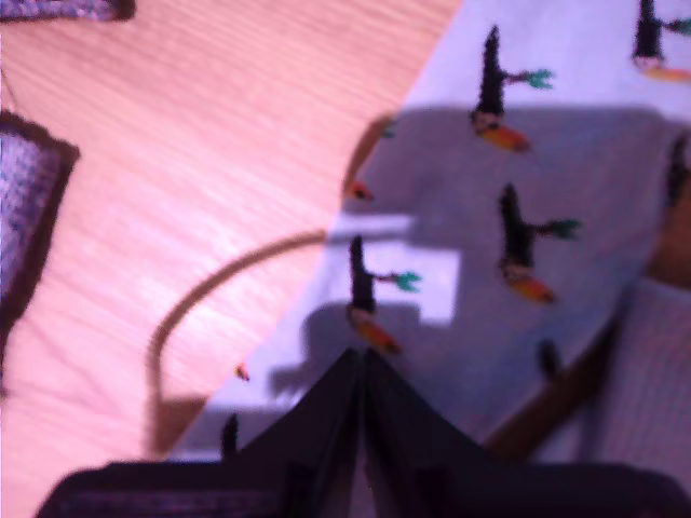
Taking depth into account, what's the distance between the spot at (454, 382) and the spot at (666, 373) (centimetres)?
Answer: Approximately 5.2 cm
For this image, is the spot at (454, 382) less than 6 cm away from the camera?
Answer: Nope
Where along the depth axis is the spot at (567, 353), counting from the camera (centimetres)?
Answer: Approximately 12.5 cm
The spot at (567, 108) — depth (centimetres)?
Answer: Approximately 12.5 cm
I'd like the distance from the camera to the spot at (669, 331). In centimetres, please.
Answer: Approximately 12.1 cm
